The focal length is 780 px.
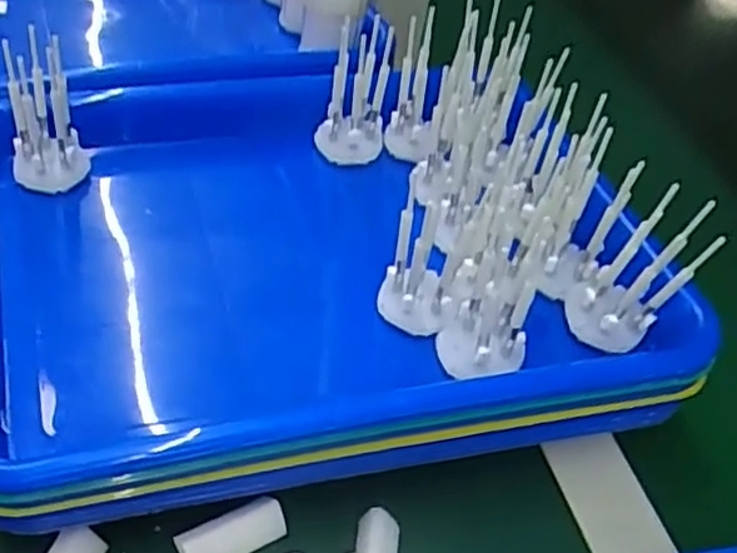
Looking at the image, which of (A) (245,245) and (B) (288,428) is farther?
(A) (245,245)

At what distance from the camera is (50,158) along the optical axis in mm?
416

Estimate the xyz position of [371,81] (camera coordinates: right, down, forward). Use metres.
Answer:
(-0.001, -0.104, 0.451)

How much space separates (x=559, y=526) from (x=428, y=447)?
3.74 inches

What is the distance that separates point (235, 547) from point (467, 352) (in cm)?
13.7

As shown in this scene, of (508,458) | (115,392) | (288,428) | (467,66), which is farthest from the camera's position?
(467,66)

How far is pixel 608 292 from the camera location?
37.7cm

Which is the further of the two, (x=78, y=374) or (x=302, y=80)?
(x=302, y=80)

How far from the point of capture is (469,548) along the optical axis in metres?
0.358

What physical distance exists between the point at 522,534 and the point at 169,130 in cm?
29.2

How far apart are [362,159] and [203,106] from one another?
95 millimetres

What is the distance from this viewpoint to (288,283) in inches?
15.74

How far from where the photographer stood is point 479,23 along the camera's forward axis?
459mm

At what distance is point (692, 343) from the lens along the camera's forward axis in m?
0.355

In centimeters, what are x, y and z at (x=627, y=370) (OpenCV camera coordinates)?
(10.8, 4.1, 34.1)

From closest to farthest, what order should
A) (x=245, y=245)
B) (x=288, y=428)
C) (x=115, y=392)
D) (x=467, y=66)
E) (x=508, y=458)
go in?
(x=288, y=428), (x=115, y=392), (x=508, y=458), (x=245, y=245), (x=467, y=66)

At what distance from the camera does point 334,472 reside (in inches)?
12.45

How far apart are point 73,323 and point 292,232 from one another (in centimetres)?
12.6

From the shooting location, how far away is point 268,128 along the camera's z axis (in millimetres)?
468

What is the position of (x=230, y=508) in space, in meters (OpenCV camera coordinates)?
(-0.058, 0.098, 0.317)

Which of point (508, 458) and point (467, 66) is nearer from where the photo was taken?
point (508, 458)

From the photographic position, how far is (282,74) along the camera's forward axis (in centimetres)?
47.6

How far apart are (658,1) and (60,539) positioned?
1282 mm
